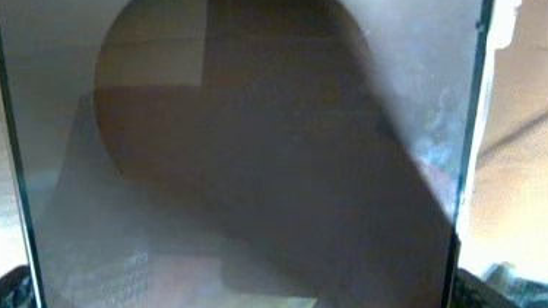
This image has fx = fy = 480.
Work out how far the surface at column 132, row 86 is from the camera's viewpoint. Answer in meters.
I'd estimate 0.078 meters.
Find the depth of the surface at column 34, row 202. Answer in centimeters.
Looks like 8.4 centimeters.
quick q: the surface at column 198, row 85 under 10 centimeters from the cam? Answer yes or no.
yes
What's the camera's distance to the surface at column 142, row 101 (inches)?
That's 3.1 inches.
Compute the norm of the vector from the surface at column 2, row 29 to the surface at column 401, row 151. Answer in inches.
It's about 2.7 inches.
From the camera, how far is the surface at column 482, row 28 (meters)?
I'd say 0.076 meters.
